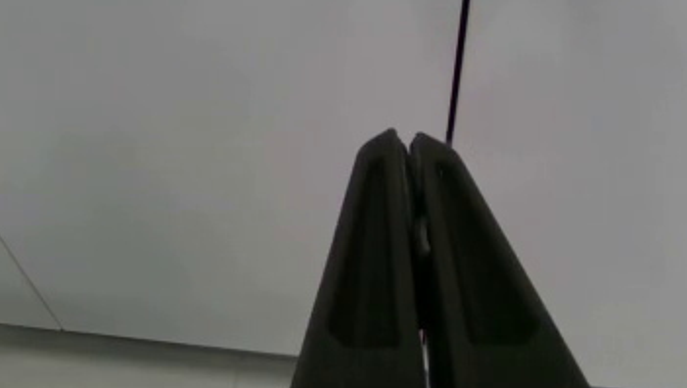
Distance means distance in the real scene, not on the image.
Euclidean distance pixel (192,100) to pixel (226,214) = 124 mm
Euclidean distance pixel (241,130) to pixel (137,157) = 88 mm
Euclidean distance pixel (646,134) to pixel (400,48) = 159 mm
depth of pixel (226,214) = 506 mm
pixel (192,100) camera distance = 407 mm
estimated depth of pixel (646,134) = 375 mm
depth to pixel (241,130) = 425 mm
